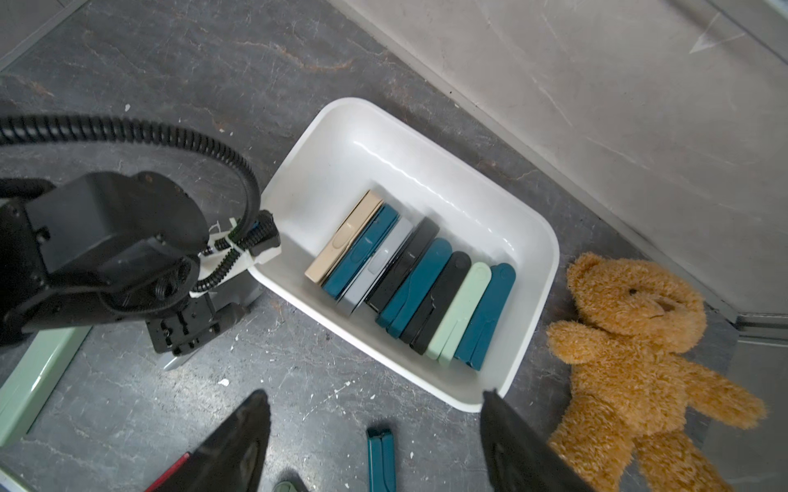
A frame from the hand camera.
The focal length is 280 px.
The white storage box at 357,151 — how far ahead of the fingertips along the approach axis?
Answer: 35 centimeters.
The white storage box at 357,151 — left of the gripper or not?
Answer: Yes.
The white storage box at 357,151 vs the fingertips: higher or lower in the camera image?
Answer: Higher.
